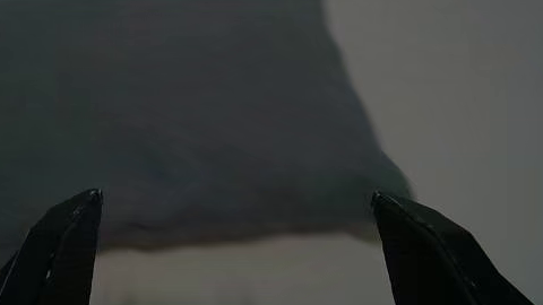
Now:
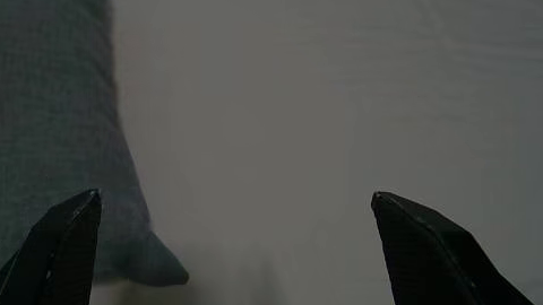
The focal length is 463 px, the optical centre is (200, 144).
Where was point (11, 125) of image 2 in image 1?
[306, 90]
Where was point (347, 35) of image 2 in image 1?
[507, 61]
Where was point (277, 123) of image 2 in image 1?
[458, 124]
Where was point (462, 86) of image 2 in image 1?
out of view
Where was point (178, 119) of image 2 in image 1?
[375, 112]
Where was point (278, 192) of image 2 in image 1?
[467, 177]
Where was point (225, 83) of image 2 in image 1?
[409, 88]
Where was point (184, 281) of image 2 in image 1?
hidden
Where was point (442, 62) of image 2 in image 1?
out of view
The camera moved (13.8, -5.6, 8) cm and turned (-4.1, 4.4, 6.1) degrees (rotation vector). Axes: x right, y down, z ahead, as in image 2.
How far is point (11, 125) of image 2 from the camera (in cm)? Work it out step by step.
In image 1: (306, 90)
Lens distortion: small
With the camera's turn undone = (306, 90) rotated by (4.1, -4.4, -6.1) degrees = (262, 48)
Parallax in x = 262 - 11 = 251 px
Pixels from centre = 262 - 200 = 62 px
Depth = (focal length * move right - pixels from centre * move ahead) / parallax = (463 * 13.8 - 62 * 8) / 251 = (6389.4 - 496) / 251 = 5893.4 / 251 = 23.5 cm
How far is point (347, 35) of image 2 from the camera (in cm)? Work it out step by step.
In image 1: (507, 61)
Lens distortion: small
With the camera's turn undone = (507, 61) rotated by (4.1, -4.4, -6.1) degrees = (451, 1)
Parallax in x = 451 - 347 = 104 px
Pixels from centre = 451 - 200 = 251 px
Depth = (focal length * move right - pixels from centre * move ahead) / parallax = (463 * 13.8 - 251 * 8) / 104 = (6389.4 - 2008) / 104 = 4381.4 / 104 = 42.1 cm
